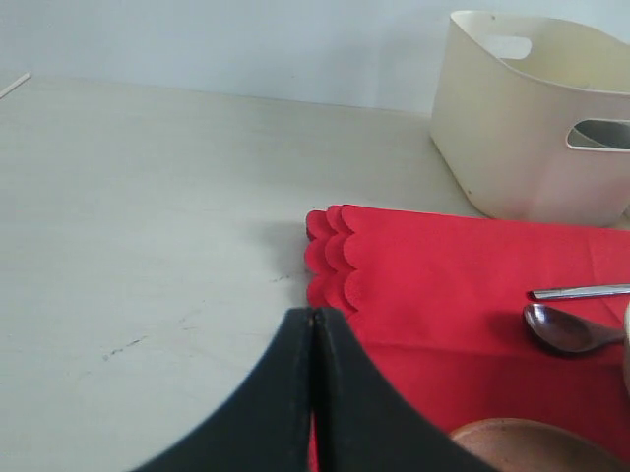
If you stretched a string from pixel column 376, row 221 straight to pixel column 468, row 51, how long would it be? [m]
It comes to 0.211 meters.
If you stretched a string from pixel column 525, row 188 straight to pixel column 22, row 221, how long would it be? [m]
It comes to 0.439 meters.
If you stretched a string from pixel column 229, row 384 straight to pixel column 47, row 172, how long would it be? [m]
It comes to 0.307 meters.
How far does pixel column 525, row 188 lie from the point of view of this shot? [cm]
44.1 centimeters or so.
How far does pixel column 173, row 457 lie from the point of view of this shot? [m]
Around 0.060 meters.
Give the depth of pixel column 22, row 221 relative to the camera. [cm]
Around 41.2 centimeters.
